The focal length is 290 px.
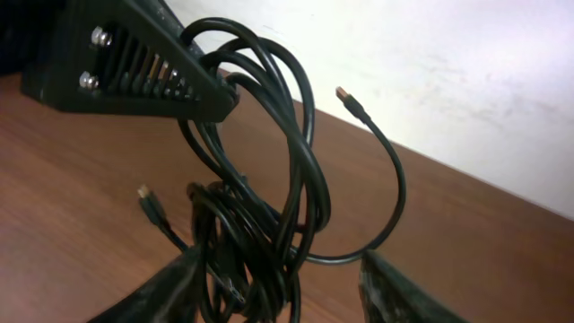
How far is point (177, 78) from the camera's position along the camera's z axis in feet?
0.457

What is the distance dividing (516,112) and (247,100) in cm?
52.8

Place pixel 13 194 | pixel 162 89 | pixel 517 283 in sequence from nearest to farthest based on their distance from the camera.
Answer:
pixel 162 89, pixel 13 194, pixel 517 283

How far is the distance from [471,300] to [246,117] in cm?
52.1

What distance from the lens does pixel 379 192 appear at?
554 millimetres

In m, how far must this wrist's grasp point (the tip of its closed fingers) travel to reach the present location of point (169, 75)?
0.102

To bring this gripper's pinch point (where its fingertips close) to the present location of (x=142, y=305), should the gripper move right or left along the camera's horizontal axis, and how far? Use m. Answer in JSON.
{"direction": "left", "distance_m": 0.029}

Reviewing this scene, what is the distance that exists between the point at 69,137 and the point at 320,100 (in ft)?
1.671

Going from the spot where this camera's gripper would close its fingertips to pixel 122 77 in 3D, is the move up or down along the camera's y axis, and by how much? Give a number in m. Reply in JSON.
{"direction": "up", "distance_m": 0.073}

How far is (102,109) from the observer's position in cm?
13.6

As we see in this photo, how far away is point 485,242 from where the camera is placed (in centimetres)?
51.4

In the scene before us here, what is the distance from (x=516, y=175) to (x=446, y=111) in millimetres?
197

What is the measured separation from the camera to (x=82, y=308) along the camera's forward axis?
35.0cm

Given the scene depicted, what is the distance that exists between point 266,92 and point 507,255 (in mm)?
577

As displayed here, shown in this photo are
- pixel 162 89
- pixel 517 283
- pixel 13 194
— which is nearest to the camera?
pixel 162 89

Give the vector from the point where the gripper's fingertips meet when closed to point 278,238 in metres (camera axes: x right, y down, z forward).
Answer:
(-0.003, 0.004, 0.051)

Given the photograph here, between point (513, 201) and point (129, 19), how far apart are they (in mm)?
732

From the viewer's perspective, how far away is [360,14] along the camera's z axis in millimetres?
529

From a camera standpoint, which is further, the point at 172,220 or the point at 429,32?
the point at 429,32

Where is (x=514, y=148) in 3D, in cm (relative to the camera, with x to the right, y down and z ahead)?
(44.0, -2.2, 55.3)

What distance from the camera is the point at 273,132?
0.621 meters

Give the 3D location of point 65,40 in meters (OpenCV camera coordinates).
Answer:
(-0.089, -0.048, 0.116)

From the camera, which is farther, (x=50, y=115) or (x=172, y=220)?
(x=50, y=115)

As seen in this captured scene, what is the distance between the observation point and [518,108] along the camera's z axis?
20.02 inches

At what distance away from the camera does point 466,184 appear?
60.9 cm

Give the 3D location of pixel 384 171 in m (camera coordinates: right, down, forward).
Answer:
(0.203, 0.024, 0.594)

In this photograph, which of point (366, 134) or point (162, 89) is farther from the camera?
point (366, 134)
